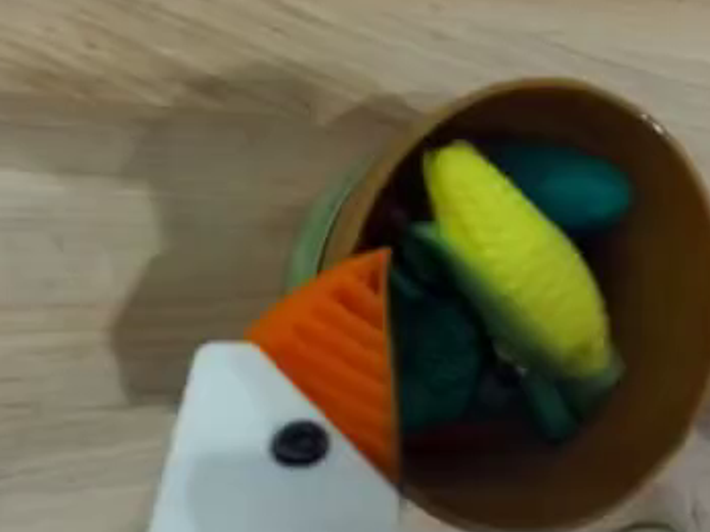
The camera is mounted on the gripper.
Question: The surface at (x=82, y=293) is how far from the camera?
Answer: About 268 mm.

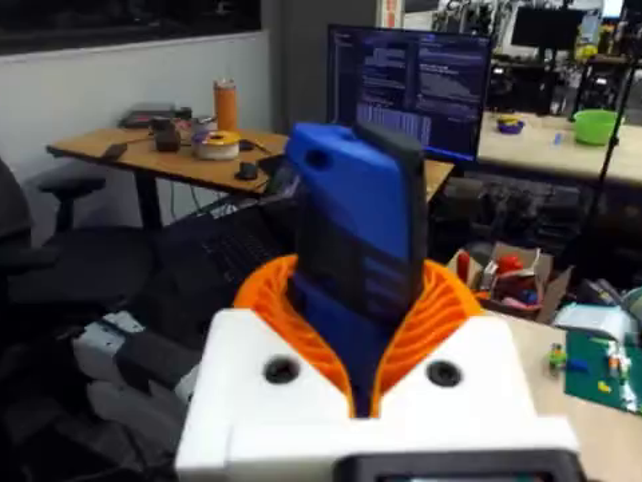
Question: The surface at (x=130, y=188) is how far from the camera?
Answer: About 2669 mm.

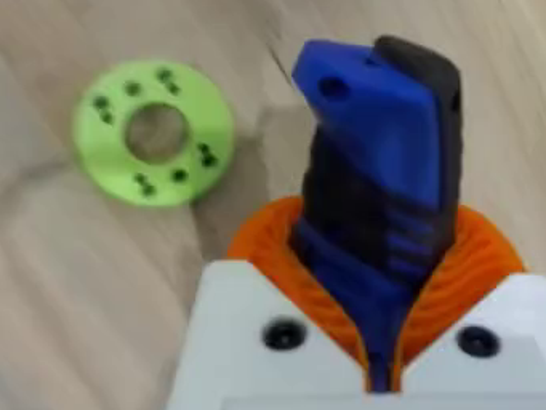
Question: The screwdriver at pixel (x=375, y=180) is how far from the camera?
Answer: About 153 mm.

